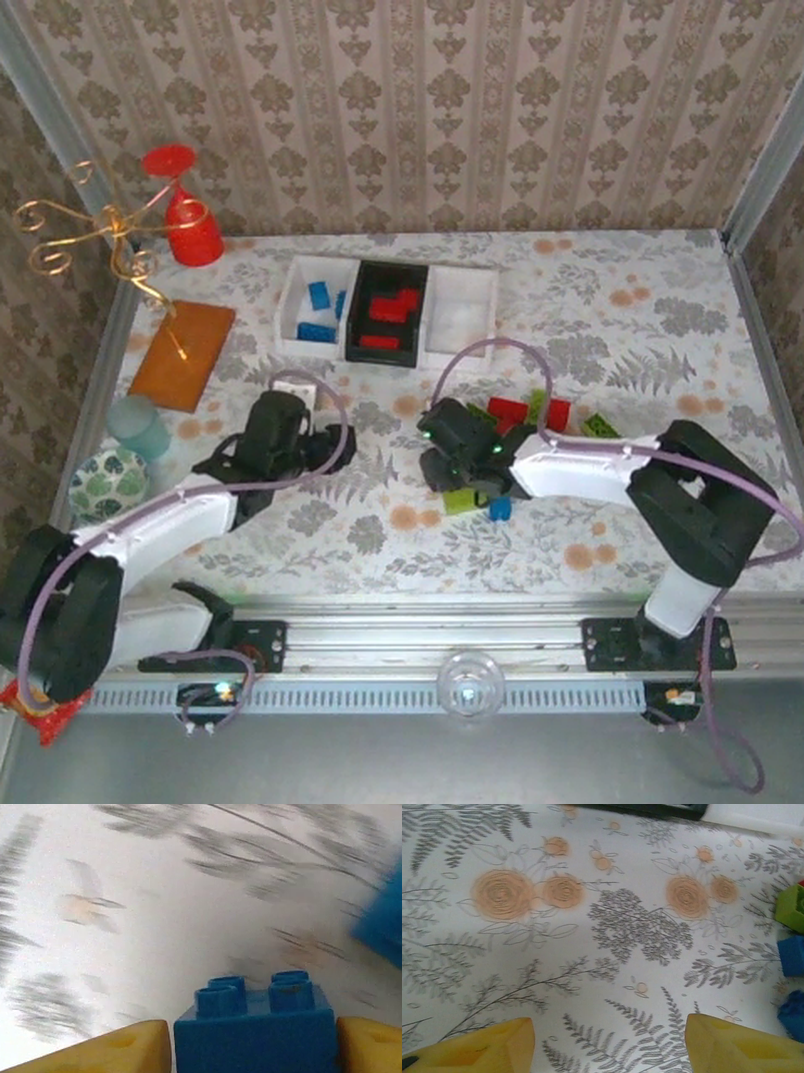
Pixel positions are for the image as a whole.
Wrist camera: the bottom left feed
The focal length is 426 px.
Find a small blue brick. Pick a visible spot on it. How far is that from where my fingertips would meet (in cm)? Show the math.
Where the fingertips would meet: at (252, 1040), depth ≈ 9.3 cm
Small blue brick: at (261, 1070), depth ≈ 7.9 cm
Ahead = object depth - fingertip depth = 7.9 - 9.3 = -1.4 cm
Right of the fingertips ≈ 0.1 cm
Down from the fingertips ≈ 0.0 cm
Total distance = √(ahead² + right² + down²) = √((-1.4)² + 0.1² + 0.0²) = 1.4 cm
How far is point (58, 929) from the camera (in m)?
0.120
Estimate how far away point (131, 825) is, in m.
0.121
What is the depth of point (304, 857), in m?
0.115
